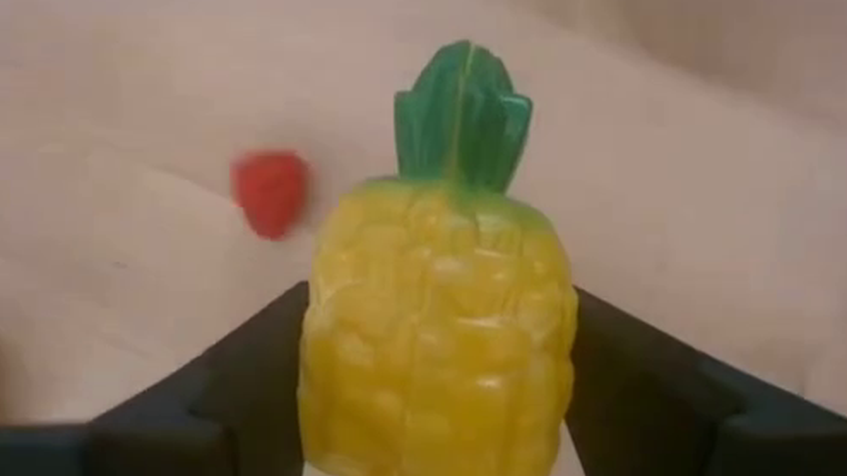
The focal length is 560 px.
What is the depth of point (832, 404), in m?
0.167
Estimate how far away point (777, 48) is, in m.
0.173
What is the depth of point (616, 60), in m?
0.177
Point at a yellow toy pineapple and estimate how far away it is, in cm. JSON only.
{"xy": [440, 324], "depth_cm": 8.0}
